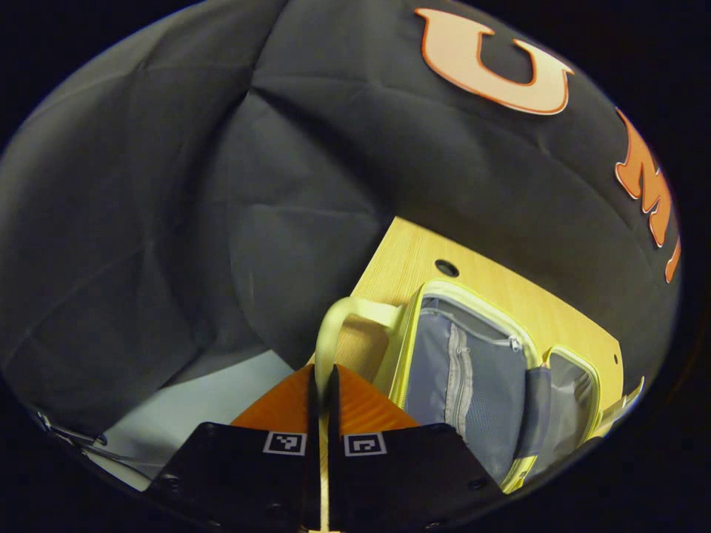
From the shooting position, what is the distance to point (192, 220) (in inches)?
16.54

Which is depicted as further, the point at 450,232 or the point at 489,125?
the point at 450,232

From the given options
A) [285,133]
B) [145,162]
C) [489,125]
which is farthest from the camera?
[285,133]

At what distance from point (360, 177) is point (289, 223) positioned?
212 mm

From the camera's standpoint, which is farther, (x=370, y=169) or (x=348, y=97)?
(x=370, y=169)

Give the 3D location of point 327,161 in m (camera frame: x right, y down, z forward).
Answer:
(-0.057, -0.274, 0.495)

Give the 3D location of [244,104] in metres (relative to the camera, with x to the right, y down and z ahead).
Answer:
(-0.231, -0.418, 0.368)

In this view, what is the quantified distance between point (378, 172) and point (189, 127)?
0.417m

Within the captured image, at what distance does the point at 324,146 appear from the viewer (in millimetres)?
468

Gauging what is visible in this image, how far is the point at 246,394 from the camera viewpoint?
695 mm

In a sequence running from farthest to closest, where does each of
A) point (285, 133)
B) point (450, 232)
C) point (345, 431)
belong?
point (450, 232)
point (285, 133)
point (345, 431)

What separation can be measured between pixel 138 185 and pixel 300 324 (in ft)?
1.975

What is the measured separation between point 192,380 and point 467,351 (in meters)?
0.942

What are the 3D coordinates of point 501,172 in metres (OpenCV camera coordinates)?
(0.316, -0.221, 0.395)

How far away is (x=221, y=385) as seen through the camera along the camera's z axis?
26.99 inches

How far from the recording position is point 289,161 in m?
0.484

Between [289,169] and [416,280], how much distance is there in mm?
397

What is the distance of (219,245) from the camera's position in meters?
0.507

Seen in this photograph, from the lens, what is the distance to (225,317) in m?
0.609

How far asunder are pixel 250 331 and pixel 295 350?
168 mm

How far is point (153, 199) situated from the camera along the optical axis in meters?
0.308

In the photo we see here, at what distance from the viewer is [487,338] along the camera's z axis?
24.1 centimetres
